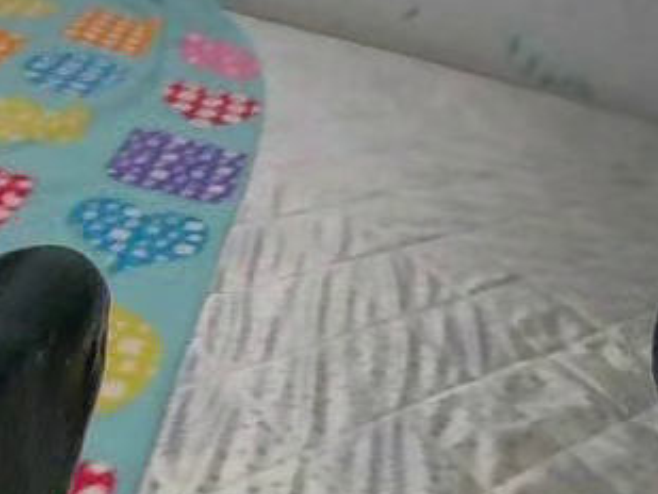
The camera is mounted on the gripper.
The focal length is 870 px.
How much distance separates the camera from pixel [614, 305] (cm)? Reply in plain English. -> About 89.6 cm from the camera.
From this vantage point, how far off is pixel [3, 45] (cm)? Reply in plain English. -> About 106.1 cm.
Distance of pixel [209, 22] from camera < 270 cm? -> Yes
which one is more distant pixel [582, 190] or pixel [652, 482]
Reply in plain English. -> That would be pixel [582, 190].
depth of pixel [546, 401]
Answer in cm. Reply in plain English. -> The depth is 72.6 cm.
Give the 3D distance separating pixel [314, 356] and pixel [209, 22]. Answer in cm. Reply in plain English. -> Around 75.3 cm, point to point.
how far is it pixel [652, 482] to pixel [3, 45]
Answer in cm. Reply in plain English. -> Somewhere around 87.2 cm.
